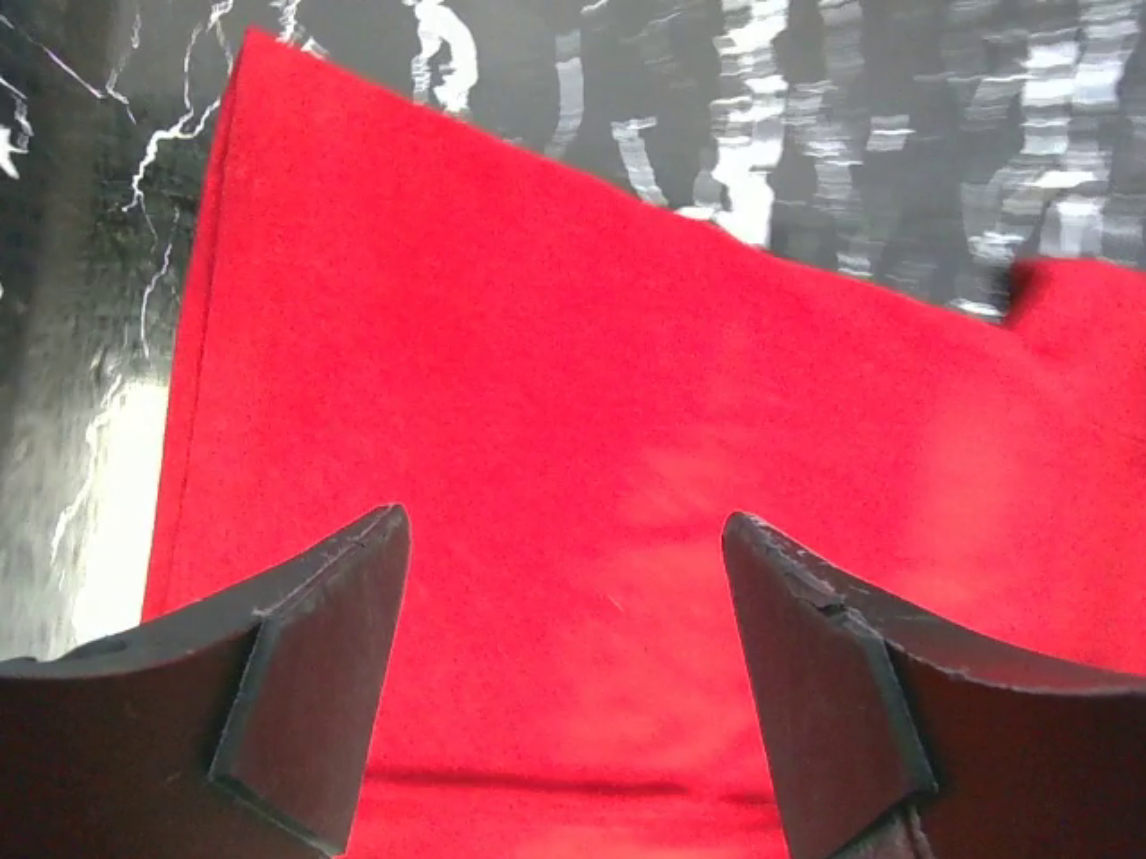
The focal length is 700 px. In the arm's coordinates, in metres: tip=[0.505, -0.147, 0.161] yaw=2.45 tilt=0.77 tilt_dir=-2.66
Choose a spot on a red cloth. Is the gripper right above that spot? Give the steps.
Red cloth: at (439, 323)
Going straight down, the gripper lands at: (444, 427)
Gap right in the image ≈ -0.001 m
Gap up in the image ≈ 0.042 m
Image right, in the arm's axes = (cos(yaw), sin(yaw)) = (cos(2.45), sin(2.45)) = (-0.770, 0.638)
Image up, in the arm's axes = (-sin(yaw), cos(yaw)) = (-0.638, -0.770)
Move = gap right × image right + gap up × image up = -0.001 × (-0.770, 0.638) + 0.042 × (-0.638, -0.770) = (-0.026, -0.033) m
Goal = tip + move = (0.505, -0.147) + (-0.026, -0.033) = (0.479, -0.180) m
Distance to move = √((-0.026)² + (-0.033)²) = 0.042 m
Lined up (within 0.02 m)? 0.042 ≥ 0.02, so no
